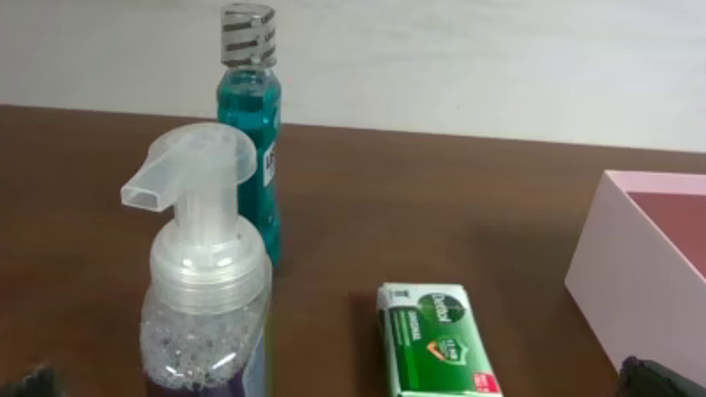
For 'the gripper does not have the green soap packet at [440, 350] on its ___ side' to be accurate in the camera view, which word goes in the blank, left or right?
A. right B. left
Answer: B
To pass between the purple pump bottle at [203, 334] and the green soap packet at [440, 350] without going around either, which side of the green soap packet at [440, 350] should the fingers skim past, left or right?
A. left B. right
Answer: A
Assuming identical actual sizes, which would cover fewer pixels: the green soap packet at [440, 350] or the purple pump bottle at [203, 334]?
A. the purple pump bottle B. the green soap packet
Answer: B
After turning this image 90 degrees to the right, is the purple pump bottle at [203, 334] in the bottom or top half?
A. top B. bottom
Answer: A
